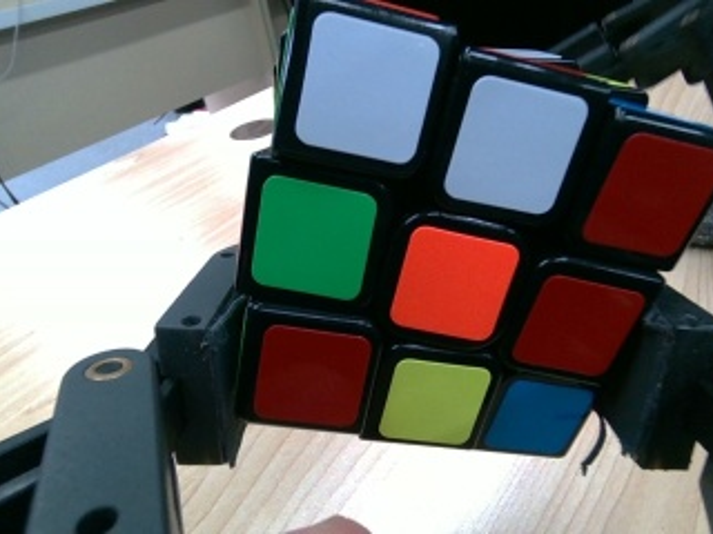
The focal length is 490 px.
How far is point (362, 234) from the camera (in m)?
0.073
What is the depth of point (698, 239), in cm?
23.7
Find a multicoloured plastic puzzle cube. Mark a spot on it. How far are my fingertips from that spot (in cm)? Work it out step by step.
Where the fingertips would meet: pixel (403, 298), depth ≈ 11.4 cm
Multicoloured plastic puzzle cube: pixel (460, 243), depth ≈ 7.3 cm
Ahead = object depth − fingertip depth = 7.3 − 11.4 = -4.1 cm
Right of the fingertips ≈ 0.5 cm
Down from the fingertips ≈ -1.1 cm
Distance = √(ahead² + right² + down²) = √((-4.1)² + 0.5² + (-1.1)²) = 4.3 cm
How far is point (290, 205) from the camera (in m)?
0.072
